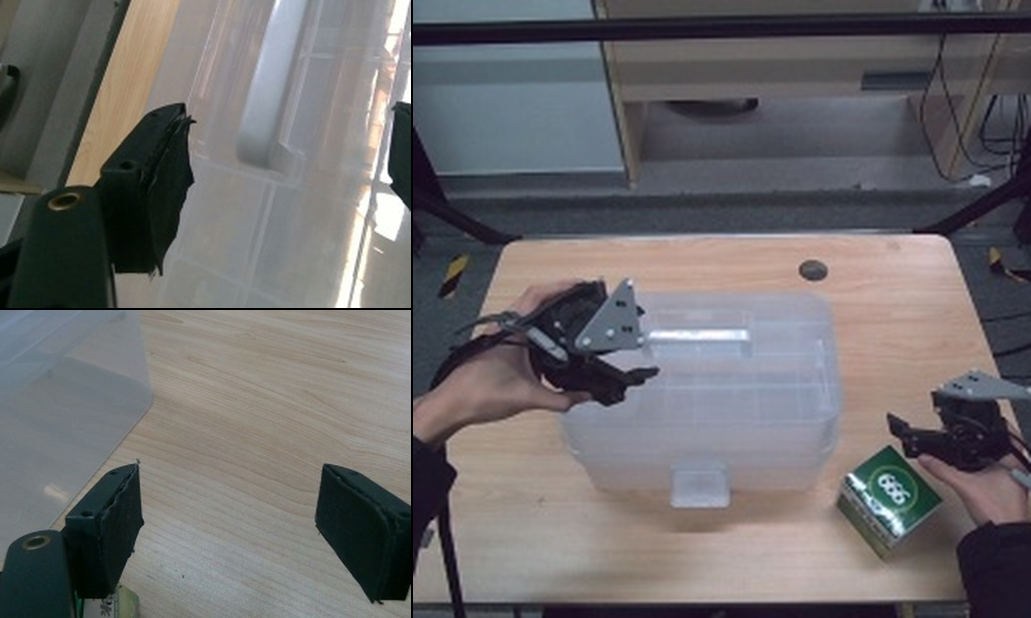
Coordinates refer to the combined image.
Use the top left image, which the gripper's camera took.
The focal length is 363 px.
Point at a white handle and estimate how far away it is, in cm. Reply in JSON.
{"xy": [267, 133], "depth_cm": 11.8}
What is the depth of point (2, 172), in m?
1.550
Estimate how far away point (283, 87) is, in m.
0.121
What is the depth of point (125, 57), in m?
0.505
